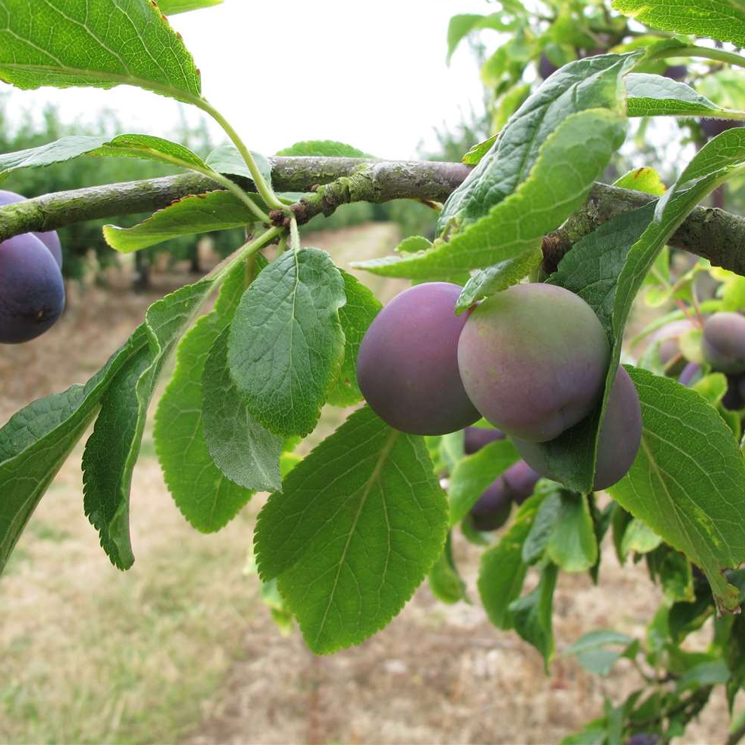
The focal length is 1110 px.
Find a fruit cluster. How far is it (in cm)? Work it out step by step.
Location: (499, 378)
Edge pixels: (366, 337), (639, 421)
Apparent span = √((639 − 366)² + (421 − 337)²) = 286 px
Real span ≈ 6.9 cm
Distance = focal length × real span / apparent span = 1110 × 6.9 / 286 = 26.8 cm
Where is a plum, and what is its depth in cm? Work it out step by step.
Location: (533, 359)
Edge pixels: (526, 284), (538, 441)
Apparent span = √((538 − 526)² + (441 − 284)²) = 157 px
Real span ≈ 3.7 cm
Distance = focal length × real span / apparent span = 1110 × 3.7 / 157 = 26.2 cm
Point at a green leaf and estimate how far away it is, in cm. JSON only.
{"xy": [3, 518], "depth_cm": 26.2}
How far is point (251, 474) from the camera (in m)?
0.290
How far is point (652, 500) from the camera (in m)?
0.328
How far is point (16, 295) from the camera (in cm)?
37.1
